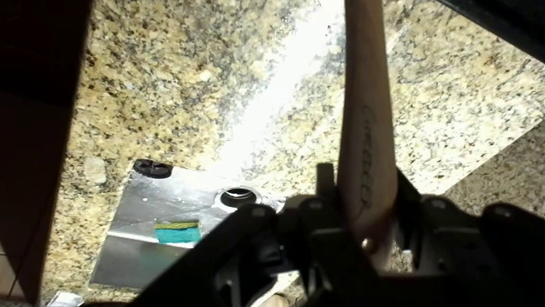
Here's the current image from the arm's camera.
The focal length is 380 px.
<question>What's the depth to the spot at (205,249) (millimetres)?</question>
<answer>It's about 103 millimetres away.</answer>
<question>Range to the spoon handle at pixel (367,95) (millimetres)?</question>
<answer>Around 145 millimetres.</answer>
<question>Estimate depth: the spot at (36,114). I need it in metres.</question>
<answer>1.395 metres or so.</answer>
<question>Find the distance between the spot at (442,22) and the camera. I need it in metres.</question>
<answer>0.425 metres from the camera.</answer>
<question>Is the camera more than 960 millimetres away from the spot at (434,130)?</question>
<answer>No</answer>
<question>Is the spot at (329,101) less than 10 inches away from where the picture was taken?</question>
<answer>No</answer>
